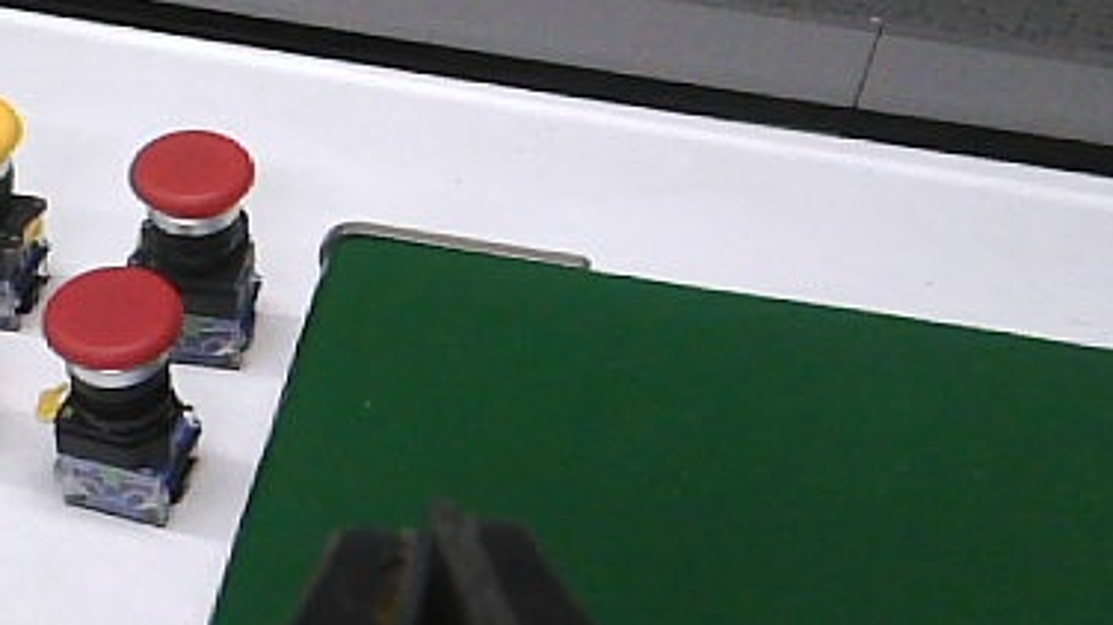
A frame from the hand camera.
(1) Check whether the width of the red button @ (190, 173) is under 20 millimetres. (Y/N)
Solution: N
(2) whats closer to the camera the green conveyor belt or the red button @ (190, 173)
Solution: the green conveyor belt
